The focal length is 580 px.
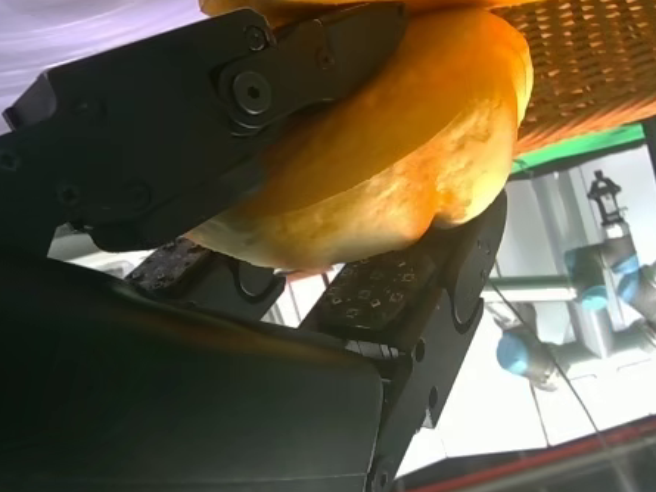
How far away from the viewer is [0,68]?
0.21 m

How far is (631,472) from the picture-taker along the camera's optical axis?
4270 millimetres

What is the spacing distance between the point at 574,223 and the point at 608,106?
1606 millimetres

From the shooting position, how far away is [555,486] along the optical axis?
14.634 feet

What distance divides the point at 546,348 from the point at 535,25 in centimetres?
166.7

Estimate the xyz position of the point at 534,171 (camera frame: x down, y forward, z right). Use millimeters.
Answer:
(-168, 1252, 465)

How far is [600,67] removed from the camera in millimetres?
265

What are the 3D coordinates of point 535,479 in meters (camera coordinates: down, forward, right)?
(1.909, 4.651, 1.702)

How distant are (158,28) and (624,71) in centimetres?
21.1

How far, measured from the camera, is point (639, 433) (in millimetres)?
4505

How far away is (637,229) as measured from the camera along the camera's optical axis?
6.718ft

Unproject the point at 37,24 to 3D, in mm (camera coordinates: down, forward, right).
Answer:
(-70, 182, -90)

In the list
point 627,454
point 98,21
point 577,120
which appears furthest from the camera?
point 627,454

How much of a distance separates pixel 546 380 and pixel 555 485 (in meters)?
3.26

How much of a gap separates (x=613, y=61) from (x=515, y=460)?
17.523 ft

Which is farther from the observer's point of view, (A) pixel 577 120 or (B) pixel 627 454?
(B) pixel 627 454

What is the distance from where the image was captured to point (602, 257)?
150.4 cm

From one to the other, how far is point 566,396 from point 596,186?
0.93 m

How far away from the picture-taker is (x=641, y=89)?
254mm

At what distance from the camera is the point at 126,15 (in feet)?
0.63

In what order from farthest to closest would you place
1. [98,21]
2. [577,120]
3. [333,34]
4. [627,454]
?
[627,454] → [577,120] → [98,21] → [333,34]

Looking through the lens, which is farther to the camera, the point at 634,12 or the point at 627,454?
the point at 627,454
